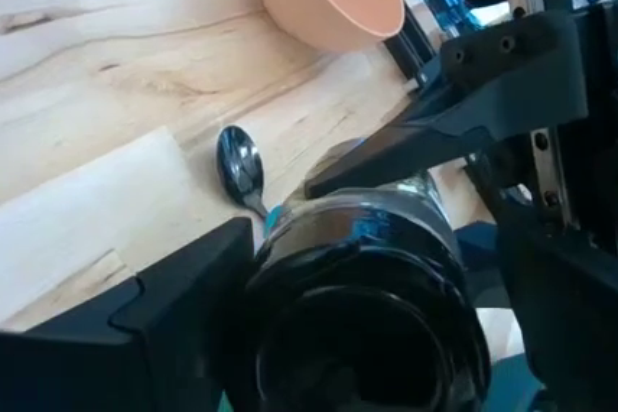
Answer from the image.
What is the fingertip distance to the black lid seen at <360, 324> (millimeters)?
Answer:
36 mm in a straight line.
